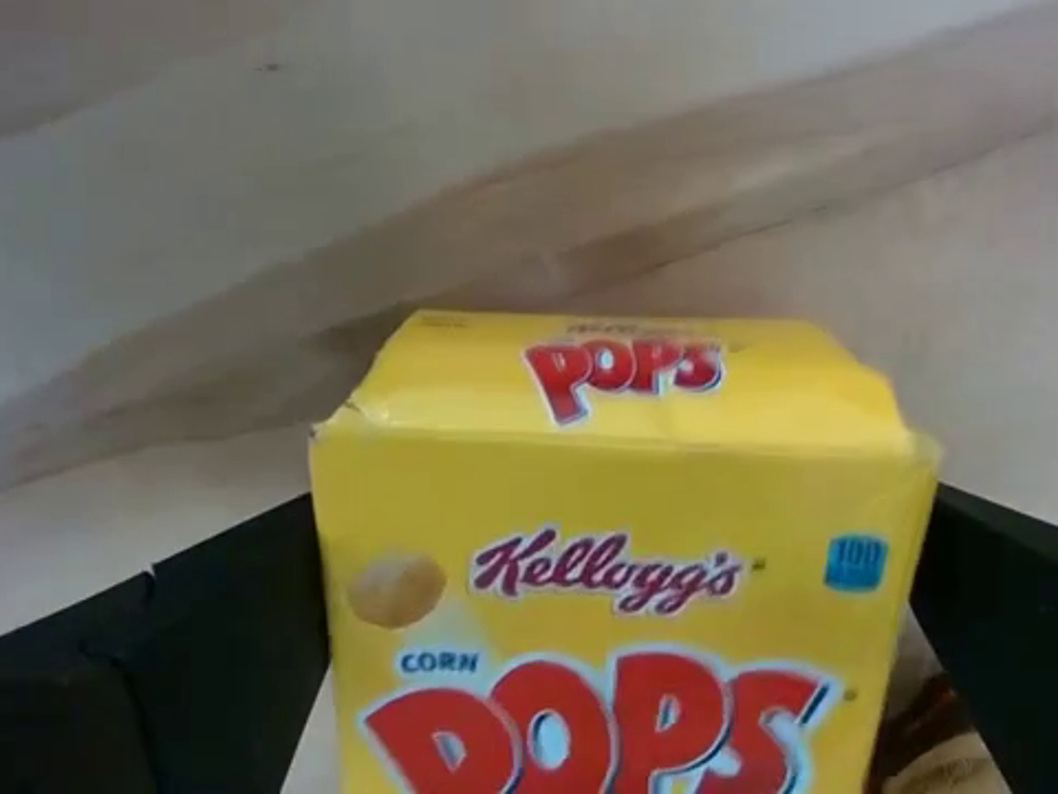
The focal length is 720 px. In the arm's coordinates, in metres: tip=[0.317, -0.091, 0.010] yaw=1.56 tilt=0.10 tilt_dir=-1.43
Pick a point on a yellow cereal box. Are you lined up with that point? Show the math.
Yellow cereal box: at (627, 492)
Spot straight below the gripper: (645, 513)
Offset right in the picture ≈ -0.002 m
Offset up in the picture ≈ 0.017 m
Picture right, in the arm's axes = (cos(yaw), sin(yaw)) = (cos(1.56), sin(1.56)) = (0.011, 1.000)
Picture up, in the arm's axes = (-sin(yaw), cos(yaw)) = (-1.000, 0.011)
Move = offset right × picture right + offset up × picture up = -0.002 × (0.011, 1.000) + 0.017 × (-1.000, 0.011) = (-0.017, -0.002) m
Goal = tip + move = (0.317, -0.091) + (-0.017, -0.002) = (0.300, -0.093) m
Distance to move = √((-0.017)² + (-0.002)²) = 0.017 m
Lined up (within 0.02 m)? 0.017 < 0.02, so yes
